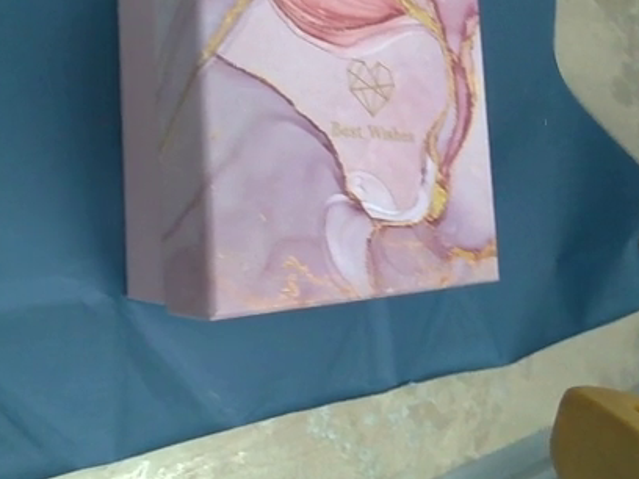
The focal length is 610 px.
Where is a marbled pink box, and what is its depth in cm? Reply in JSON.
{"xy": [306, 138], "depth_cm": 21.3}
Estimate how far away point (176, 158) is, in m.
0.205
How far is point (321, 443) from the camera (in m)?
0.297
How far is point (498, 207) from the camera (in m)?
0.394
